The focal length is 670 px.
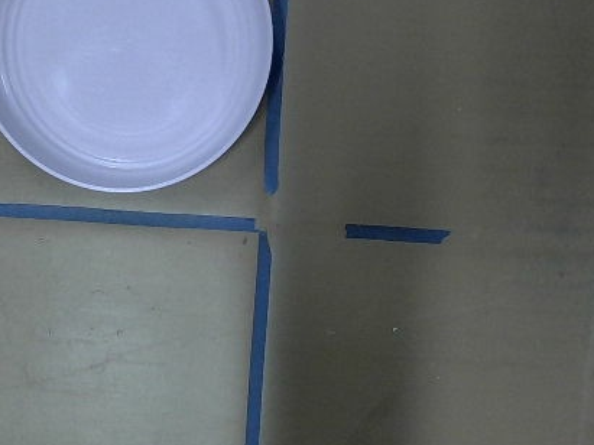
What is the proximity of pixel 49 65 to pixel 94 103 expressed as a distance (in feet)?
0.130

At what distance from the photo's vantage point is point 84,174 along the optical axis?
44.8 centimetres

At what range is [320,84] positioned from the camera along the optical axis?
0.466 m

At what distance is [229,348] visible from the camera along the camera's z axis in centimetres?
47.9

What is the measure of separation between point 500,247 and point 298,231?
0.472ft

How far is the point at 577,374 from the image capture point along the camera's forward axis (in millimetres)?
493

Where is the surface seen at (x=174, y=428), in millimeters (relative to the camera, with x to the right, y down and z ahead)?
(-89, 150, 483)

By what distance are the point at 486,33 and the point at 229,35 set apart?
0.582 ft

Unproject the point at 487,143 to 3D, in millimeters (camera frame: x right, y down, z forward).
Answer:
(133, -55, 476)

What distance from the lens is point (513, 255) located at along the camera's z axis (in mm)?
483

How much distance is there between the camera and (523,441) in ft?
1.626

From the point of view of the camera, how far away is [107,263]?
18.51 inches

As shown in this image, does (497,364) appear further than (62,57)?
Yes

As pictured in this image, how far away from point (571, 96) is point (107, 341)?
37.0cm

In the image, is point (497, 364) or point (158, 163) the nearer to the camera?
point (158, 163)

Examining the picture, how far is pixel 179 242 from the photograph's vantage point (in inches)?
18.54

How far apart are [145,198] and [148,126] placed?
5.1 cm

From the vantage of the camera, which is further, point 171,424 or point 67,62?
point 171,424

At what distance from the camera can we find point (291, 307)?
0.479 m

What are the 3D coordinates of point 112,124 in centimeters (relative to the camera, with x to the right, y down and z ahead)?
(-12.8, -6.8, 45.7)

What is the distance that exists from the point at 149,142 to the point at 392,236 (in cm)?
18.3
